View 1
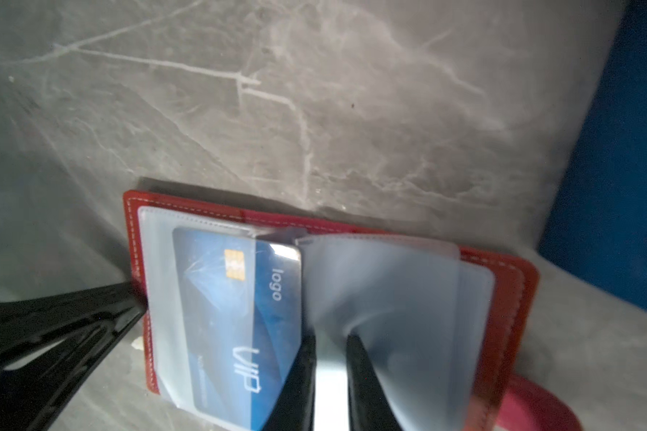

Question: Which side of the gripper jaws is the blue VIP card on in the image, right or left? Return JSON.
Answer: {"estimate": "left"}

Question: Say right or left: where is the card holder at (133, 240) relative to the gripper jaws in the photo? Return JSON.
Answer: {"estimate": "left"}

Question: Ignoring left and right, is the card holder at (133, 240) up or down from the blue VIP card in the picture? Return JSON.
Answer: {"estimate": "up"}

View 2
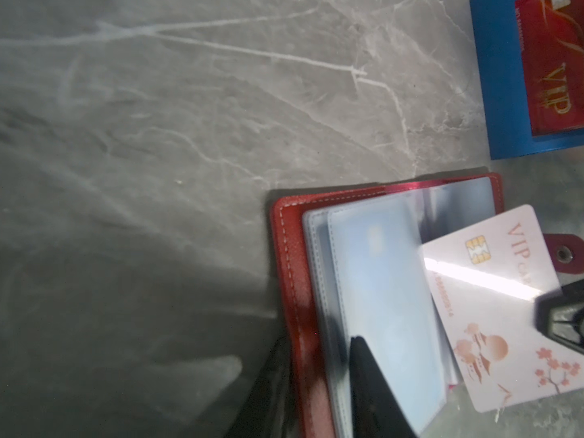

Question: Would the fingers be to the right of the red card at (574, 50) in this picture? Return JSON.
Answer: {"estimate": false}

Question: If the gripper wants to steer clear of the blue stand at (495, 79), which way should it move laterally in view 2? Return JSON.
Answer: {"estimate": "left"}

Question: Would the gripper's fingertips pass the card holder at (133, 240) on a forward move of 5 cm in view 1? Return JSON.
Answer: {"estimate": true}

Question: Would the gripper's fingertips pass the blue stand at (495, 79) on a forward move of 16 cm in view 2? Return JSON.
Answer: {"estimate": true}

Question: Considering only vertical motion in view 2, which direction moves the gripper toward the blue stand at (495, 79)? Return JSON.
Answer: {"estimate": "up"}

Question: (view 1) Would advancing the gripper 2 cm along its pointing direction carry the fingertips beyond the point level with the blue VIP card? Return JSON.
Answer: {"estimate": true}

